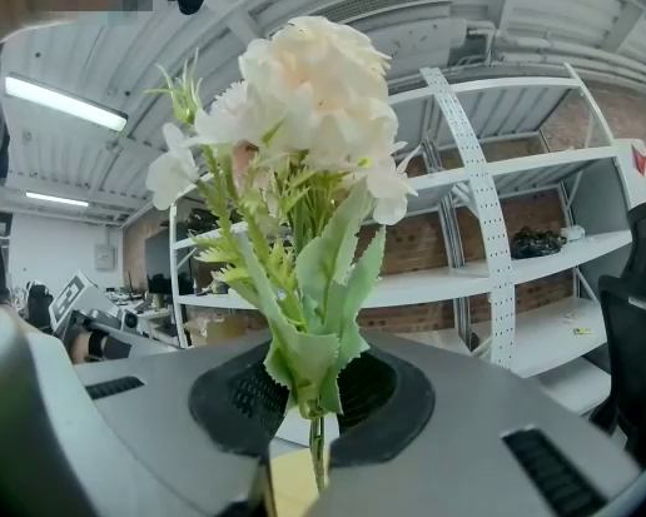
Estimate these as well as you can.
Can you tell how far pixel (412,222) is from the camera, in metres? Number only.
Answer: 1.229
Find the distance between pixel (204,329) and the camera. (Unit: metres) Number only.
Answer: 1.146
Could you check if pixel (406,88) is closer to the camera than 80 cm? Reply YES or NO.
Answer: NO.
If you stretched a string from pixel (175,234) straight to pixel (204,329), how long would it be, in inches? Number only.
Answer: 31.4
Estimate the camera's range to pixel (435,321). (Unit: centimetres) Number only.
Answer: 119.2
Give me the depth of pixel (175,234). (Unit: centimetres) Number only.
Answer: 130.3
